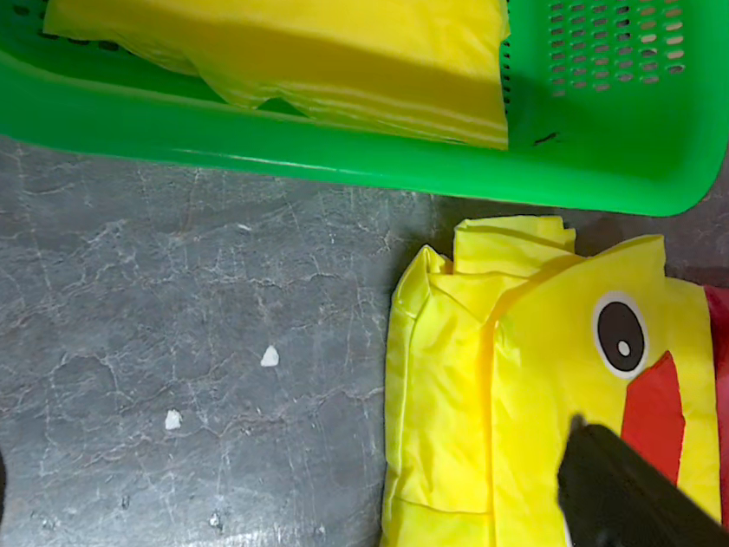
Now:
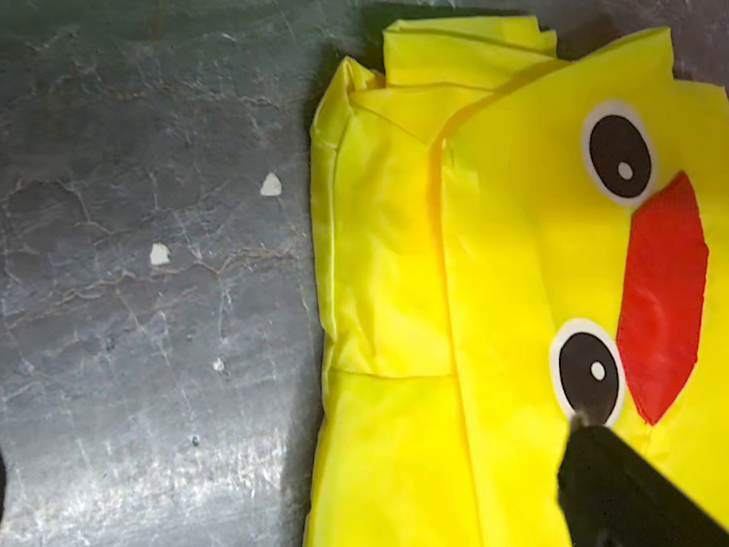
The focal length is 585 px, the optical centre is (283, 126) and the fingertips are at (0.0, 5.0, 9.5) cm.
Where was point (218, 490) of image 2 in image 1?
out of view
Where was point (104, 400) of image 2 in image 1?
out of view
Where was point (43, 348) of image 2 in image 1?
[70, 505]
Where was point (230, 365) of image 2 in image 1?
[224, 520]
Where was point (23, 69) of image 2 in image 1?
[77, 260]
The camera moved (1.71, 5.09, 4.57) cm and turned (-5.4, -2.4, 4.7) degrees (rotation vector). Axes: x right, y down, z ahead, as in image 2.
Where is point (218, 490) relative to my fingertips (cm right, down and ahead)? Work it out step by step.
Same point in image 1: out of view, so can't triangulate
Depth ~ 20.9 cm
Right of the camera ~ -2.3 cm
Down from the camera ~ 12.2 cm
Offset = (right, down, depth) - fingertips = (-2.3, 12.2, 20.9) - (0.0, 5.0, 9.5) = (-2.3, 7.2, 11.4) cm
Would closing now pinch that exact spot? no
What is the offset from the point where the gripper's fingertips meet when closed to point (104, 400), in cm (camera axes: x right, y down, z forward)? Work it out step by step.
Same point in image 1: out of view, so can't triangulate
Depth ~ 19.4 cm
Right of the camera ~ -6.0 cm
Down from the camera ~ 8.5 cm
Offset = (right, down, depth) - fingertips = (-6.0, 8.5, 19.4) - (0.0, 5.0, 9.5) = (-6.0, 3.5, 9.9) cm
Would closing now pinch that exact spot? no
